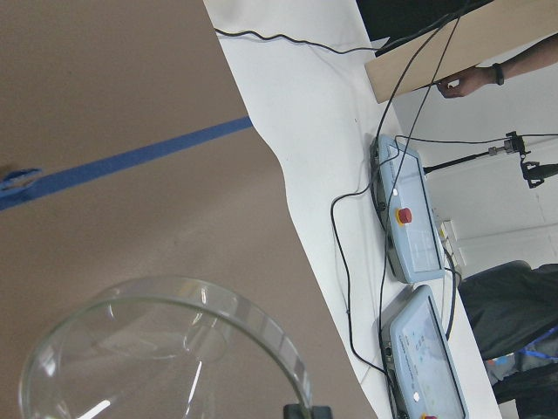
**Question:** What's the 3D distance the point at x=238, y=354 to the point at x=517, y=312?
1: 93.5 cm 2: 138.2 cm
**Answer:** 2: 138.2 cm

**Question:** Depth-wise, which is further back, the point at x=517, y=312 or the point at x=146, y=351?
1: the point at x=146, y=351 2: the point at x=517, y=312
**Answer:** 2: the point at x=517, y=312

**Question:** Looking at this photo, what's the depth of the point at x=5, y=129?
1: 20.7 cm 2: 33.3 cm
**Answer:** 1: 20.7 cm

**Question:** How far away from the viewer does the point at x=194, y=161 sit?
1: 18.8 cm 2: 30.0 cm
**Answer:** 2: 30.0 cm

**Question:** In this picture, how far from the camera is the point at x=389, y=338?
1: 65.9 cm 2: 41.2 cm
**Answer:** 1: 65.9 cm

